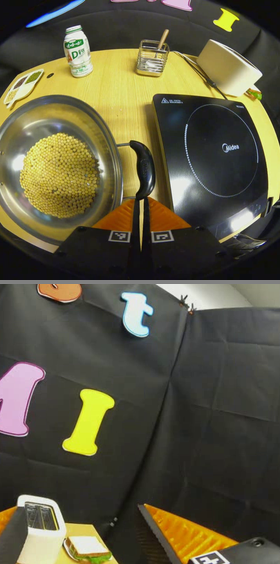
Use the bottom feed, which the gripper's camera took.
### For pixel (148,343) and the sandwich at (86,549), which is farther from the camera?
Pixel (148,343)

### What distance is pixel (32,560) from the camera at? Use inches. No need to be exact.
~16 inches

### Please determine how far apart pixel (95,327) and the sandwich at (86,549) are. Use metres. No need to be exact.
~0.99 metres

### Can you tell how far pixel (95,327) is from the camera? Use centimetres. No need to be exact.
~91 centimetres

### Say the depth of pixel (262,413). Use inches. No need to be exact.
~34 inches

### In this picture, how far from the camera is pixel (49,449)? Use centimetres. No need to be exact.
~85 centimetres

